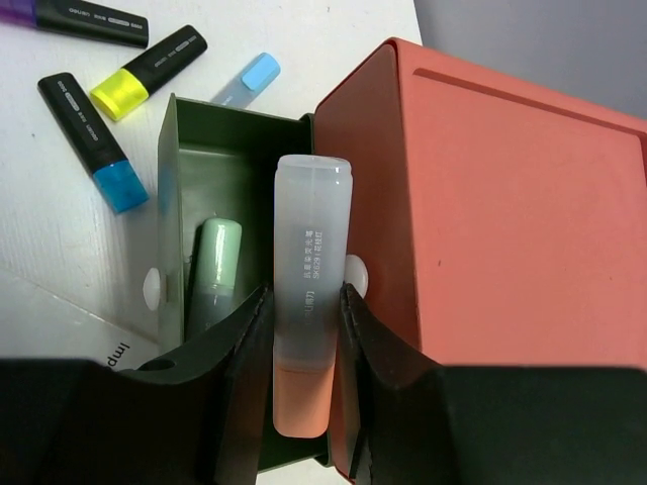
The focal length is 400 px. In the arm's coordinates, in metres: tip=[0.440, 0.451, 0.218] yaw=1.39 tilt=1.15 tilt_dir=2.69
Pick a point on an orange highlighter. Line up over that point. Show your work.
Orange highlighter: pixel (309, 263)
Spot straight below the gripper: (307, 292)
Gap right in the image ≈ -0.011 m
Gap up in the image ≈ 0.008 m
Image right, in the arm's axes = (cos(yaw), sin(yaw)) = (cos(1.39), sin(1.39)) = (0.180, 0.984)
Image up, in the arm's axes = (-sin(yaw), cos(yaw)) = (-0.984, 0.180)
Move = gap right * image right + gap up * image up = -0.011 * (0.180, 0.984) + 0.008 * (-0.984, 0.180) = (-0.010, -0.009) m
Target = tip + move = (0.440, 0.451) + (-0.010, -0.009) = (0.430, 0.442) m
Distance to move = sqrt((-0.010)^2 + (-0.009)^2) = 0.013 m
Lined up before moving (within 0.02 m)? 0.013 < 0.02, so yes
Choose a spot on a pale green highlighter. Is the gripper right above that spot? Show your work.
Pale green highlighter: pixel (215, 273)
Spot straight below the gripper: (307, 292)
Gap right in the image ≈ -0.009 m
Gap up in the image ≈ 0.017 m
Image right, in the arm's axes = (cos(yaw), sin(yaw)) = (cos(1.39), sin(1.39)) = (0.180, 0.984)
Image up, in the arm's axes = (-sin(yaw), cos(yaw)) = (-0.984, 0.180)
Move = gap right * image right + gap up * image up = -0.009 * (0.180, 0.984) + 0.017 * (-0.984, 0.180) = (-0.018, -0.006) m
Target = tip + move = (0.440, 0.451) + (-0.018, -0.006) = (0.422, 0.445) m
Distance to move = sqrt((-0.018)^2 + (-0.006)^2) = 0.019 m
Lined up (within 0.02 m)? 0.019 < 0.02, so yes
